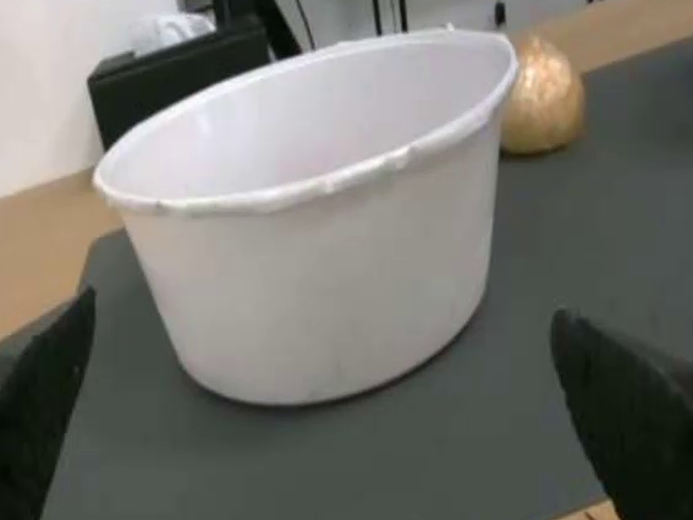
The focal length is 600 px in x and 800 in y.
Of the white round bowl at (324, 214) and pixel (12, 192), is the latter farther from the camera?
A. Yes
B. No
A
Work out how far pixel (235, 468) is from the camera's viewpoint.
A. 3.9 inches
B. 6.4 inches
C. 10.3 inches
C
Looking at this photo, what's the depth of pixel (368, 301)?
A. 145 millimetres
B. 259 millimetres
B
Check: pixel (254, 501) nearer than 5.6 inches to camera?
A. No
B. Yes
A
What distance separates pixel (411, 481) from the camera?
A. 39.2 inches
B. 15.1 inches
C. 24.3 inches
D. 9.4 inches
D
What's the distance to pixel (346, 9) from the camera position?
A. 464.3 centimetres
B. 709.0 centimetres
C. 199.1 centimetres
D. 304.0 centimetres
D
